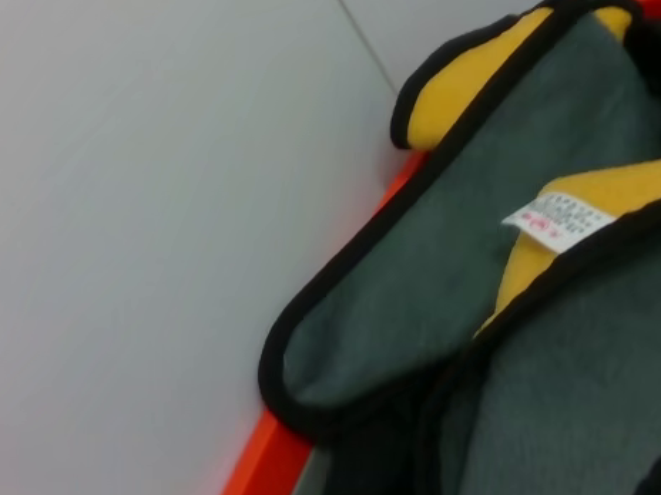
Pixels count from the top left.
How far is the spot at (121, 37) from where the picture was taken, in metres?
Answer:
0.27 m
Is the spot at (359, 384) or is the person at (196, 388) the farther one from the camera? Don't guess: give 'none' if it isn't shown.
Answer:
none
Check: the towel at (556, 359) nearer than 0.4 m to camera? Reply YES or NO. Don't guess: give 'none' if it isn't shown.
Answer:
YES
